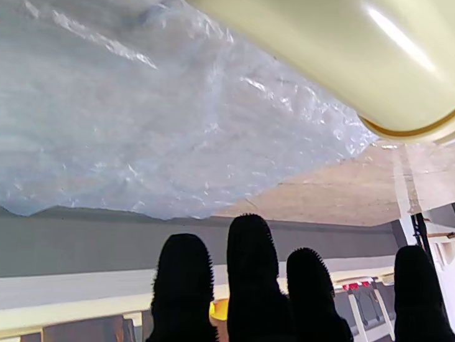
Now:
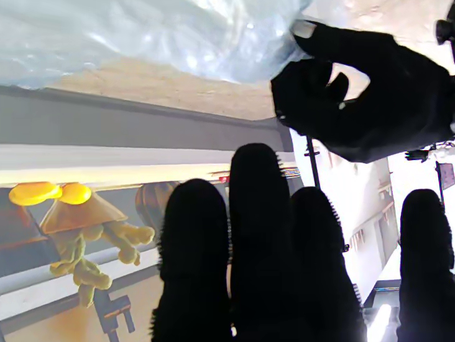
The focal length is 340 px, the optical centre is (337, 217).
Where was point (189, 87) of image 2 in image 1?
[322, 203]
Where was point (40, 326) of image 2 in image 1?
out of view
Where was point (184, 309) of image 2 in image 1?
on the gripper
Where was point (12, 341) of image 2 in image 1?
out of view
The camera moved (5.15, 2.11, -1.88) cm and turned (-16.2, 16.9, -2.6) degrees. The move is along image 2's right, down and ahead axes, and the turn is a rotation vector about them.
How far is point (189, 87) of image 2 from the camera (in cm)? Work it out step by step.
Match in image 1: (322, 203)
Lens distortion: small
Corrected for the turn = (322, 203) rotated by (16.2, -16.9, 2.6) degrees = (216, 95)
Disparity in x = 216 - 189 = 27 px
Pixels from centre = 216 - 337 = -121 px
Depth = (focal length × move right - pixels from centre × move ahead) / disparity = (340 × 5.15 - (-121) × (-1.88)) / 27 = (1751 - 227.48) / 27 = 1523.52 / 27 = 56.4 cm
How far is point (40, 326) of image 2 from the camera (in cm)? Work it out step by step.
Match in image 1: out of view, so can't triangulate
Depth by eye ≈ 39.8 cm
